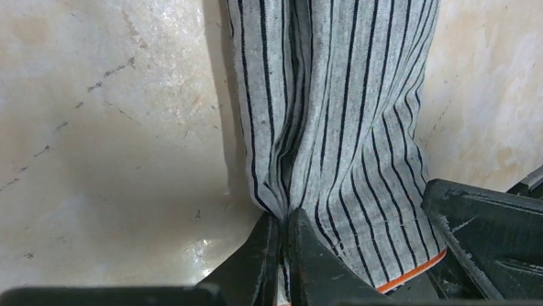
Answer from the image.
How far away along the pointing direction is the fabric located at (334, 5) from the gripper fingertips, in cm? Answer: About 3.3 centimeters.
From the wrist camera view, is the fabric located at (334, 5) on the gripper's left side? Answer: No
